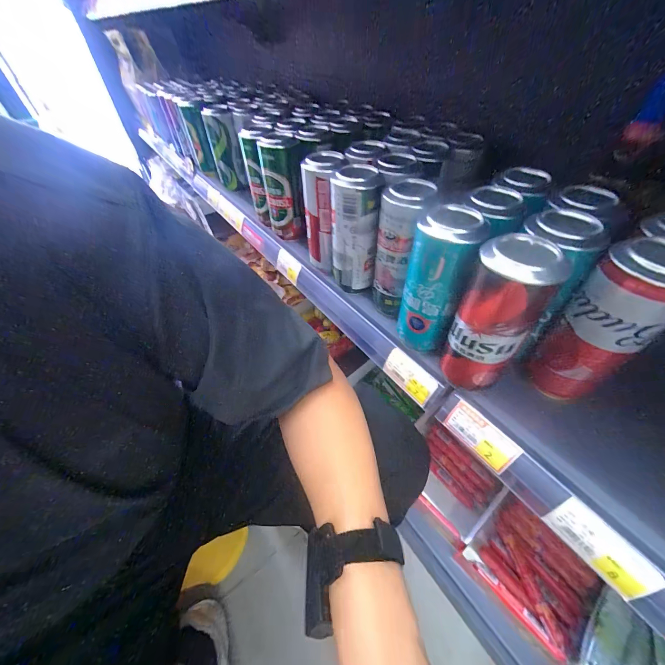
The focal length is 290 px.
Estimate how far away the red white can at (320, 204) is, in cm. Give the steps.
Edges: (332, 151), (315, 267)
True size ≈ 16.9 cm
Size in pixels = √((332 - 315)² + (267 - 151)²) = 117 px
Depth = focal length × true size / size in pixels = 290 × 16.9 / 117 = 41.9 cm
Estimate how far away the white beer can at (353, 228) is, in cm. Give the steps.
Edges: (359, 164), (346, 291)
True size ≈ 16.9 cm
Size in pixels = √((359 - 346)² + (291 - 164)²) = 128 px
Depth = focal length × true size / size in pixels = 290 × 16.9 / 128 = 38.3 cm
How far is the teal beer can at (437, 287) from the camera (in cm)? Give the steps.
Edges: (463, 205), (403, 343)
True size ≈ 16.2 cm
Size in pixels = √((463 - 403)² + (343 - 205)²) = 150 px
Depth = focal length × true size / size in pixels = 290 × 16.2 / 150 = 31.3 cm
